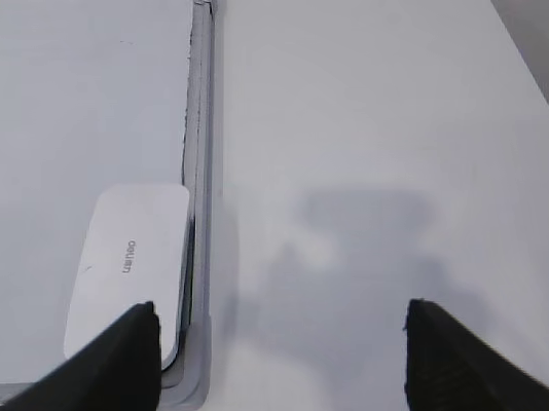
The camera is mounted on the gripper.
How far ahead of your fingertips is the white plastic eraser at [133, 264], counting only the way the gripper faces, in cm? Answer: 17.2 cm
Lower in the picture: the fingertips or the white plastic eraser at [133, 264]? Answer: the fingertips
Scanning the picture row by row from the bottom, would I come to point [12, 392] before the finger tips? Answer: yes
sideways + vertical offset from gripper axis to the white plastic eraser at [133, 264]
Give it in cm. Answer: 8.7 cm left / 7.4 cm down
